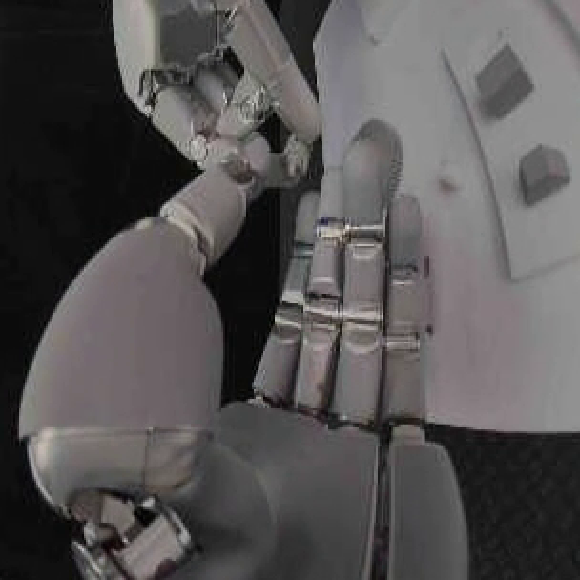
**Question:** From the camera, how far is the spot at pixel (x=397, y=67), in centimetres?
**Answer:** Roughly 15.6 cm.

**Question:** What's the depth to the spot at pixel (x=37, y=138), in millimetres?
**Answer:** Roughly 515 mm.

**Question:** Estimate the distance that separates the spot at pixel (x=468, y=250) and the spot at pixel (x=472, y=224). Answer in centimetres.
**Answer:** Roughly 1.1 cm.

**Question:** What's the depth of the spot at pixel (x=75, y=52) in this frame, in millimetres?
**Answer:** Roughly 590 mm.

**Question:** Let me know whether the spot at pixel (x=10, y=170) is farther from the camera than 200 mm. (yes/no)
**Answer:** Yes.

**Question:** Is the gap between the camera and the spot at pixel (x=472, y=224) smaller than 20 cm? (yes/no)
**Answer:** Yes.

